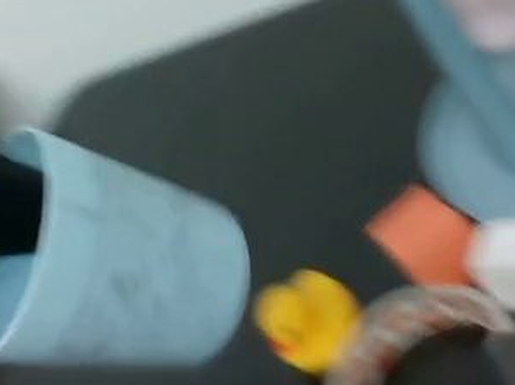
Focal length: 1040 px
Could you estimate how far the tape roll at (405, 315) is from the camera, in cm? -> 42.0cm.
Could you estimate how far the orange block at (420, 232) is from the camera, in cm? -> 42.2cm.
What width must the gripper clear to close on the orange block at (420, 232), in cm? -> 4.3cm.
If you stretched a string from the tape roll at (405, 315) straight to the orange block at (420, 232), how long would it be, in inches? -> 1.3in.
